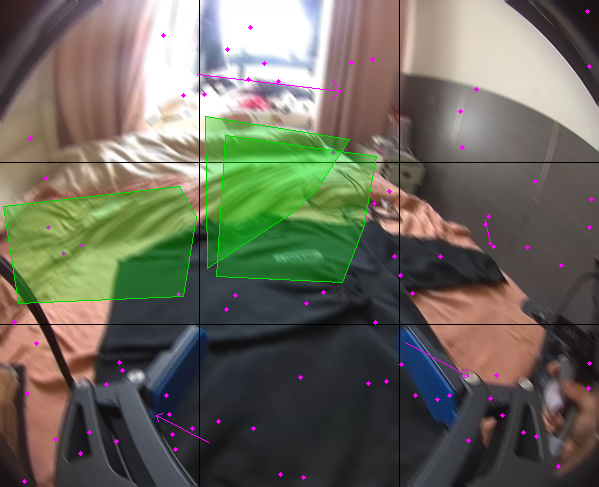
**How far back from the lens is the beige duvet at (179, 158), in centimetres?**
Around 79.8 cm.

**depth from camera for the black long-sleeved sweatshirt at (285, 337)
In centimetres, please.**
32.4 cm or so.

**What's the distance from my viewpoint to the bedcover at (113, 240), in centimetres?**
Depth: 47.0 cm.

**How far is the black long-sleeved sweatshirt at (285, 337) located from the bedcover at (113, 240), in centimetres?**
Straight line: 53.7 cm.

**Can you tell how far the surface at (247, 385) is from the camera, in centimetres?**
The depth is 26.0 cm.

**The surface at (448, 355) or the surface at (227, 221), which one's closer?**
The surface at (448, 355), it seems.

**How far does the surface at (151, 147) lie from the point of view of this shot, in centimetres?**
The depth is 77.1 cm.

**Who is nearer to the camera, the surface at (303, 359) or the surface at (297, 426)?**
The surface at (297, 426), by the look of it.

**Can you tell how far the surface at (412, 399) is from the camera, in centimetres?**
Roughly 24.8 cm from the viewpoint.

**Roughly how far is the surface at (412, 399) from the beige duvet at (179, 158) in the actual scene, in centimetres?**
About 105.9 cm apart.

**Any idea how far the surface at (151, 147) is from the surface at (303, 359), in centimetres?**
They're about 103.4 cm apart.

